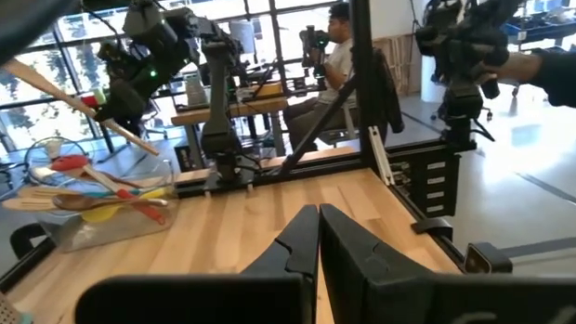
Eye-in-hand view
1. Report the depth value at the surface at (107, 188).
0.650 m.
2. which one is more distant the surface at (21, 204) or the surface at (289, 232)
The surface at (21, 204).
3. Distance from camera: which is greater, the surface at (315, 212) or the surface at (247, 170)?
The surface at (247, 170).
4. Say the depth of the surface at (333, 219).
0.089 m.
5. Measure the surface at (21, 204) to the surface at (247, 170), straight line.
0.455 m.
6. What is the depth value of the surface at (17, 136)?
4.158 m.
